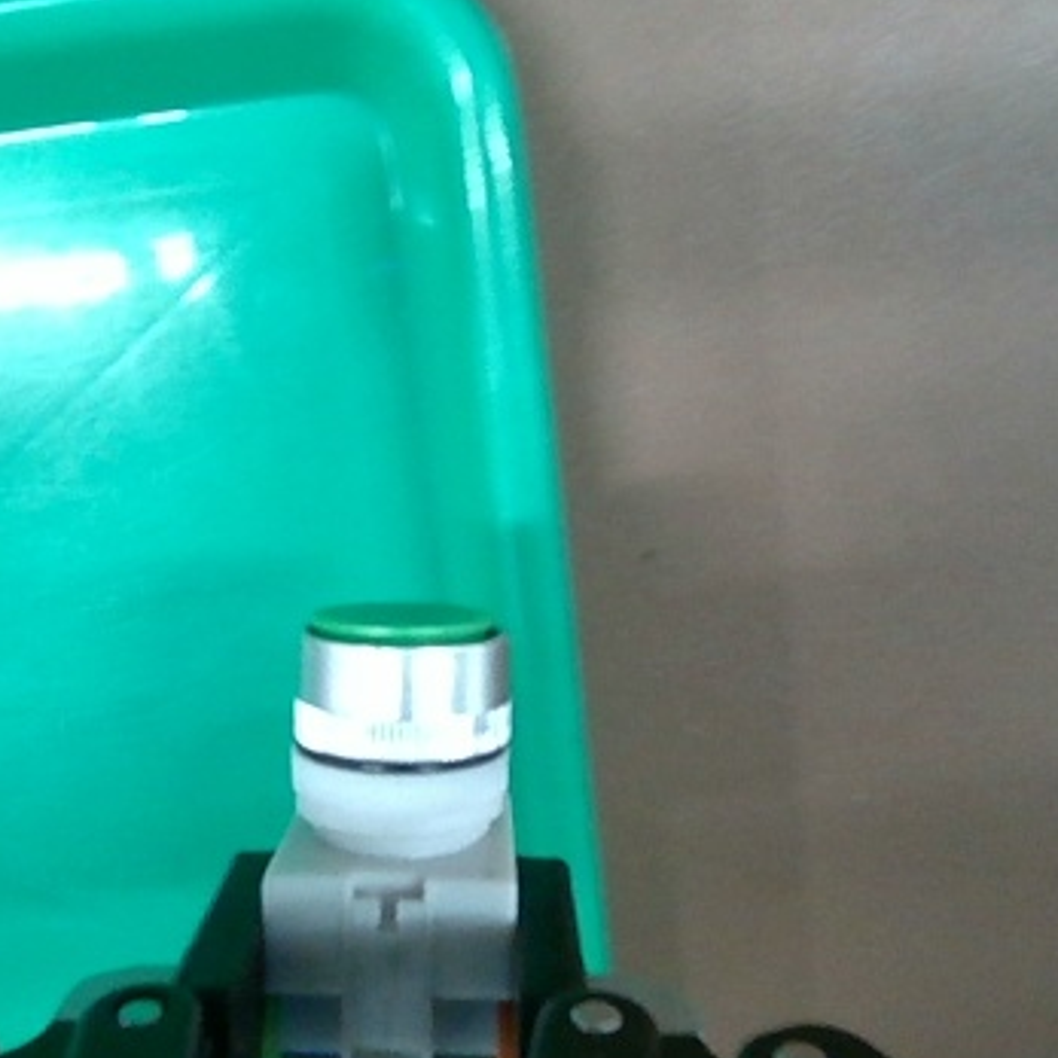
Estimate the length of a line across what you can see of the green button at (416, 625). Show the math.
Real span ~ 2.2 cm
Edges: (312, 625), (492, 625)
Apparent span = 492 - 312 = 180 px
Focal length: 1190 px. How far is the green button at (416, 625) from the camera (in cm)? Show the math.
Depth = focal length * real span / apparent span = 1190 * 2.2 / 180 = 14.5 cm
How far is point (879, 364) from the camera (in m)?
0.22
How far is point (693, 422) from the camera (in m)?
0.22
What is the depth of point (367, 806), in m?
0.14
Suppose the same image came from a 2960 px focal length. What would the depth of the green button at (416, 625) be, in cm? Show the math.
Depth = focal length * real span / apparent span = 2960 * 2.2 / 180 = 36.2 cm
